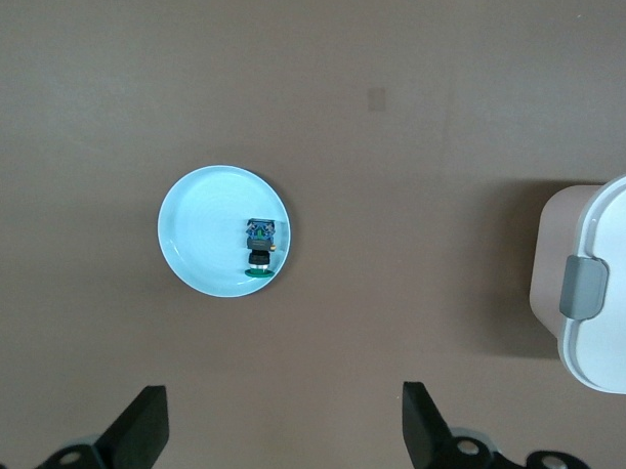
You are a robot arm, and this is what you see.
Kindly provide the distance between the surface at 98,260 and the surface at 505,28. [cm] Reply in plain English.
From the surface at 98,260 to the surface at 505,28 it is 63.8 centimetres.
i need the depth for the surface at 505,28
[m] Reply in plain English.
Seen from the camera, the surface at 505,28 lies at a depth of 0.496 metres.
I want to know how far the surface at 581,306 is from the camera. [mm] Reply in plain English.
The surface at 581,306 sits 402 millimetres from the camera.
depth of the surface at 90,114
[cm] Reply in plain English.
From where the picture was taken, the surface at 90,114 is about 54.4 centimetres away.
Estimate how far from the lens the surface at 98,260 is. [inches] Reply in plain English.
Looking through the camera, the surface at 98,260 is about 23.0 inches away.
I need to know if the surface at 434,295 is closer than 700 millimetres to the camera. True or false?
True
